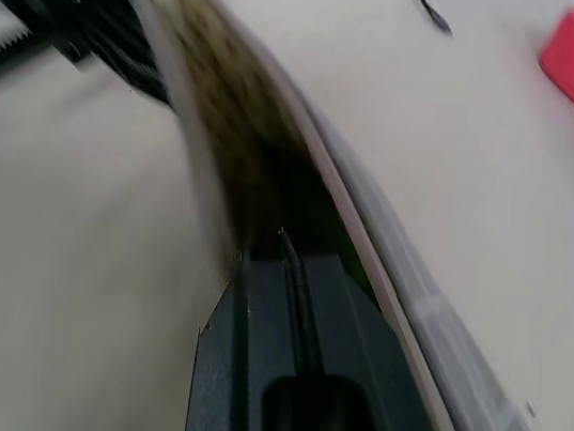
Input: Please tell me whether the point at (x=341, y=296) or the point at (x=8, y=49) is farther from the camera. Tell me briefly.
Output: Looks like the point at (x=8, y=49).
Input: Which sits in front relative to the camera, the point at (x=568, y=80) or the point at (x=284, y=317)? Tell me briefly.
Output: The point at (x=284, y=317), it seems.
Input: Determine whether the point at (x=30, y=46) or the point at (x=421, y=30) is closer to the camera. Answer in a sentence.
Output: It's the point at (x=30, y=46).
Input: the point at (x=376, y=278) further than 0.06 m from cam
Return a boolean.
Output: true
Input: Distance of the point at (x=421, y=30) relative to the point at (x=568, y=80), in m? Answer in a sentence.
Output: I'd say 0.145 m.
